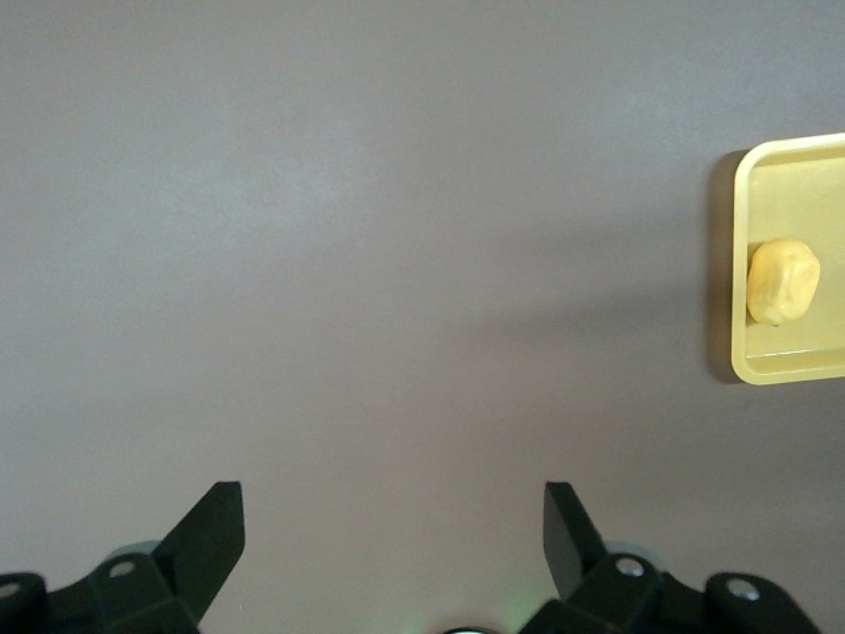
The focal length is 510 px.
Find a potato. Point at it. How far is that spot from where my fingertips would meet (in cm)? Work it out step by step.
Where the fingertips would meet: at (394, 516), depth ≈ 16.4 cm
Potato: at (782, 280), depth ≈ 53.4 cm
Forward = object depth - fingertip depth = 53.4 - 16.4 = 37.0 cm
Right of the fingertips ≈ 38.5 cm
Down from the fingertips ≈ -10.6 cm
Distance = √(forward² + right² + down²) = √(37.0² + 38.5² + (-10.6)²) = 54.4 cm
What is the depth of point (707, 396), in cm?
58.9
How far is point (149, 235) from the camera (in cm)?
55.6
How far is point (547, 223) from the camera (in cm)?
55.5
